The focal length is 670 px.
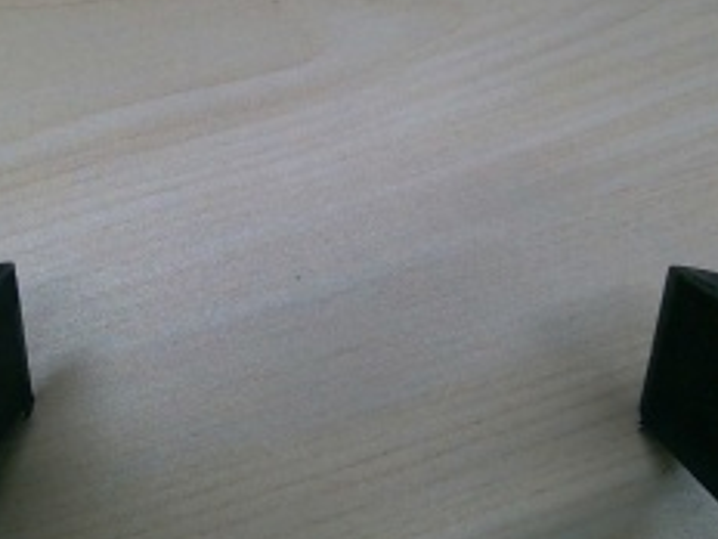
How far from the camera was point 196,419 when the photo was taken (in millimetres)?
97

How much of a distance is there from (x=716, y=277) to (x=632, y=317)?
0.031 m

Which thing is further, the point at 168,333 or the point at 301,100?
the point at 301,100

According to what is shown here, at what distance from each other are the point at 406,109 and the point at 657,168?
0.045 m

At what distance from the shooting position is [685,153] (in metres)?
0.128

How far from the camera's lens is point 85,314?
10.2 centimetres

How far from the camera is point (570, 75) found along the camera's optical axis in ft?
0.437

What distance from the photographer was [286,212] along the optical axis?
0.114 metres

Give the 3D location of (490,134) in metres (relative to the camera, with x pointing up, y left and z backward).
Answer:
(0.024, -0.023, -0.125)

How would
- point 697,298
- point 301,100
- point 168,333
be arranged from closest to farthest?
point 697,298
point 168,333
point 301,100

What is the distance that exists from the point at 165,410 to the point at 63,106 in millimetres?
61

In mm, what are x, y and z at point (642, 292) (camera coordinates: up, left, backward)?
(-4, -45, -115)

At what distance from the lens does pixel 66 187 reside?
11.1cm

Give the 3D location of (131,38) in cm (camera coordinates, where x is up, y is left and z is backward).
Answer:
(4.5, 4.5, -12.7)

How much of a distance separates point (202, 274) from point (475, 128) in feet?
0.185

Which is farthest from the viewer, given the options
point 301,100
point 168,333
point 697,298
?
point 301,100

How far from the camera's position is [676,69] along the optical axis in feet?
0.448

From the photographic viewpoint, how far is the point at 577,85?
5.21 inches

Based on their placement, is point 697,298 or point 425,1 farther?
point 425,1

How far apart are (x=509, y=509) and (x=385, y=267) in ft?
0.132

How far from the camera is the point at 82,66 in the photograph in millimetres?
123
